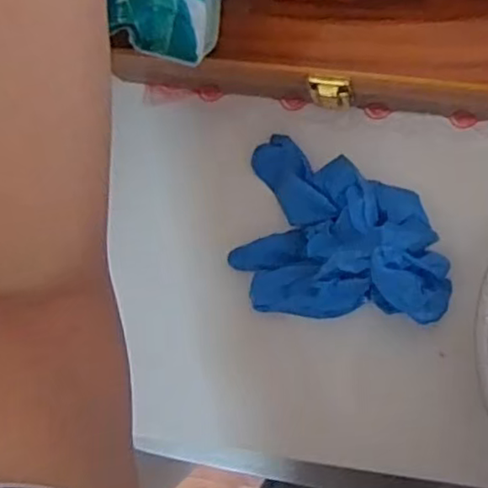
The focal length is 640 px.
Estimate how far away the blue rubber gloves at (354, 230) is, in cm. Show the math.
Edge pixels: (227, 260), (448, 260)
Actual size ≈ 12.7 cm
Size in pixels = 448 - 227 = 221 px
Distance from the camera = focal length × actual size / size in pixels = 640 × 12.7 / 221 = 36.8 cm
